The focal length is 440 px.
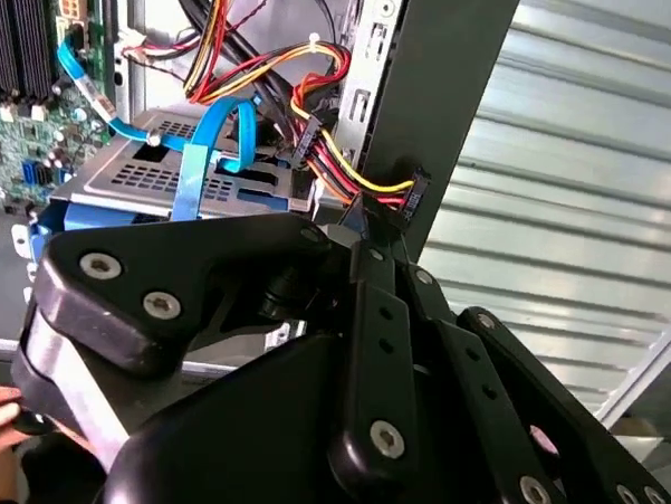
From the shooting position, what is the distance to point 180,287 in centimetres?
7.8

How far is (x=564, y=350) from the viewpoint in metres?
0.49

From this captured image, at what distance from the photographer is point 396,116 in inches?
6.37

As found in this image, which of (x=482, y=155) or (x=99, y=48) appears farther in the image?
(x=482, y=155)

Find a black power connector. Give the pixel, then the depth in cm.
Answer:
(410, 195), 16.3 cm

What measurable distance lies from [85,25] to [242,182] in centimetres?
14.6

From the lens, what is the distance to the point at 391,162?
0.561 ft

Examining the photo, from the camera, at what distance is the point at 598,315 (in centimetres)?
46.2

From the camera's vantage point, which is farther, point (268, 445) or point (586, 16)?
point (586, 16)

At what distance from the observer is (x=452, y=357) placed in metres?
0.09

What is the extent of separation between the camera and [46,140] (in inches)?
12.20

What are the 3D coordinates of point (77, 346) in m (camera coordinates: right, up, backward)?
(-0.041, -0.015, -0.069)

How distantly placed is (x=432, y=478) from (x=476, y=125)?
1.048 ft

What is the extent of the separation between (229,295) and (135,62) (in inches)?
9.98

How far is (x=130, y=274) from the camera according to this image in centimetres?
7.5

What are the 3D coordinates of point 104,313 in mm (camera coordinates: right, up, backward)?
(-35, -9, -67)

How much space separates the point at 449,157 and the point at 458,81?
2.8cm
